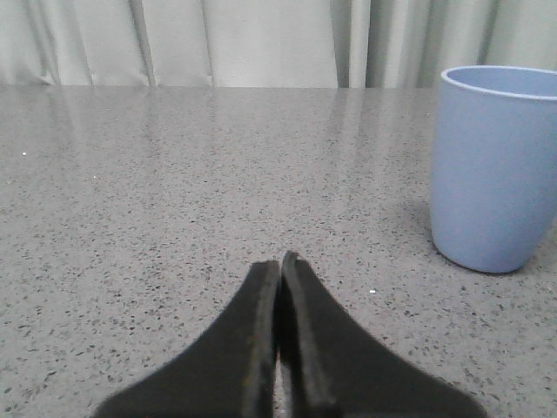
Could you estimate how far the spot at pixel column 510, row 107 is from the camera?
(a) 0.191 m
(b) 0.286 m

a

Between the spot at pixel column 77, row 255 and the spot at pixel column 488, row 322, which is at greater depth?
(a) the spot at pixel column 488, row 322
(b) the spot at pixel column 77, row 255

b

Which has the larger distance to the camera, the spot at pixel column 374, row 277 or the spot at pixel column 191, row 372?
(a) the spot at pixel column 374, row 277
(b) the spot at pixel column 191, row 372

a

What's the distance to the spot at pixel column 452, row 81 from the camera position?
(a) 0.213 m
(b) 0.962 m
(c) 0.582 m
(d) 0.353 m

a

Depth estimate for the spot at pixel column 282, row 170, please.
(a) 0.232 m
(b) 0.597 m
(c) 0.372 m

c

